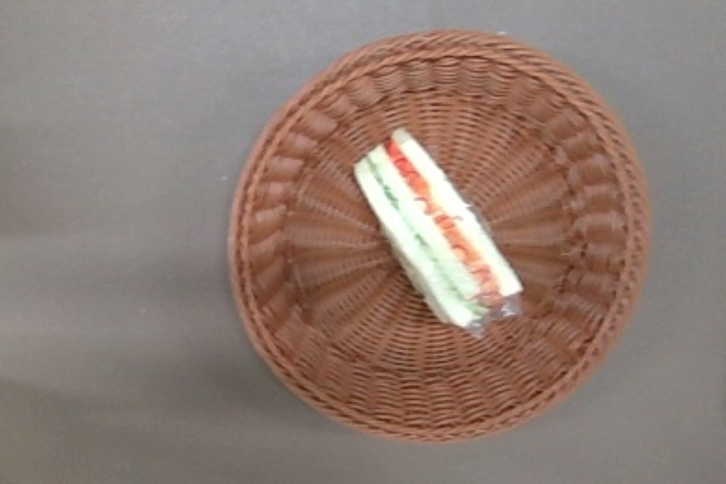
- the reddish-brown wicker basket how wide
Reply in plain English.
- Around 29.2 cm across.
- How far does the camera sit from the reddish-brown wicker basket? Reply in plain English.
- Roughly 53.0 cm.
